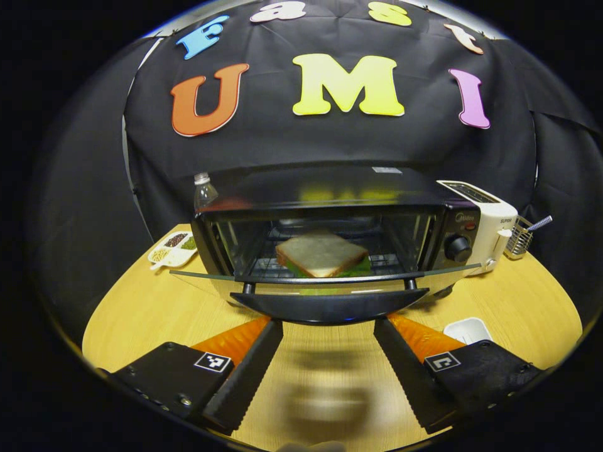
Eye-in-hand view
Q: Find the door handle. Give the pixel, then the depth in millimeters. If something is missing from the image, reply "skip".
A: (328, 304), 116 millimetres
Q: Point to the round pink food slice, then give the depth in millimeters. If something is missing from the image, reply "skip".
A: skip
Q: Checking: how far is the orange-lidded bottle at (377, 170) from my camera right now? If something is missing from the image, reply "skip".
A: skip
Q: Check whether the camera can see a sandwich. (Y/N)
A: Y.
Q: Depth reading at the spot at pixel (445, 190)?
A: 203 millimetres.
